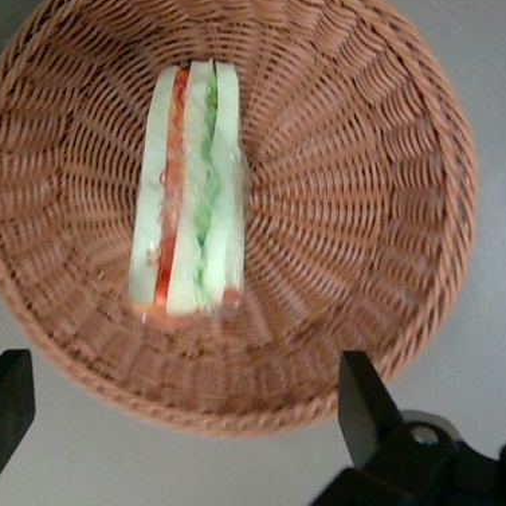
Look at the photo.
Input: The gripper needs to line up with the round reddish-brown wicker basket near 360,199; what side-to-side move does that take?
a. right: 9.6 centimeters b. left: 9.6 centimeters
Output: a. right: 9.6 centimeters
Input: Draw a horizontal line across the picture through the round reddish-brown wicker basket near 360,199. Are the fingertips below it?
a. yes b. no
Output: a. yes
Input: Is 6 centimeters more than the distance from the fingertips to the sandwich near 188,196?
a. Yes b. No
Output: b. No
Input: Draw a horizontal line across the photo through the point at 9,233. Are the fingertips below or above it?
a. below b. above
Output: a. below
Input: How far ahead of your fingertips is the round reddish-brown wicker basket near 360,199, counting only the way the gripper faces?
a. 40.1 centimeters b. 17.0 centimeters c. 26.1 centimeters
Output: b. 17.0 centimeters
